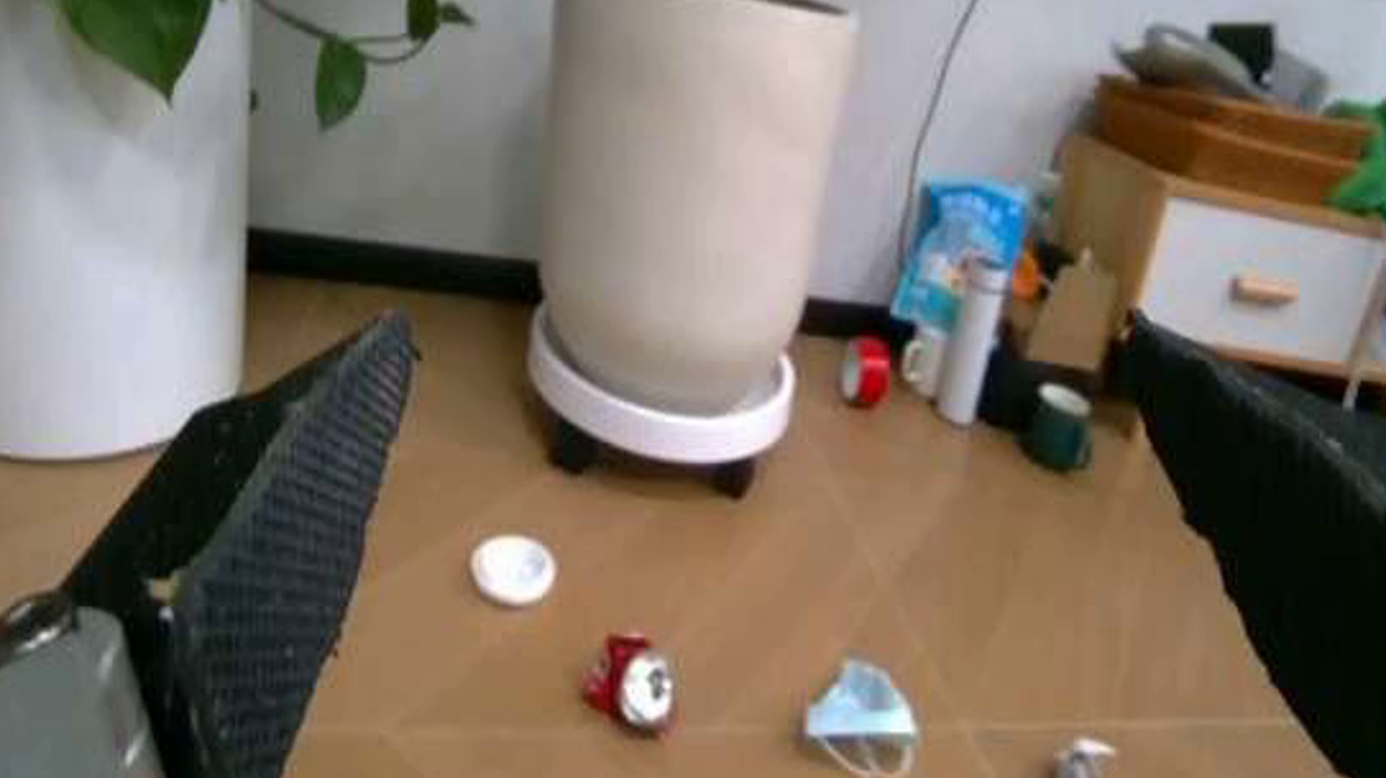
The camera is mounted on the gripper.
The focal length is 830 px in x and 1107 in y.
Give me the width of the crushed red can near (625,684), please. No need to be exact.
3 in.
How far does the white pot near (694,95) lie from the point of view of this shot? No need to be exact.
37 in.
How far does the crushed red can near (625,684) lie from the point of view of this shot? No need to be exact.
31 in.
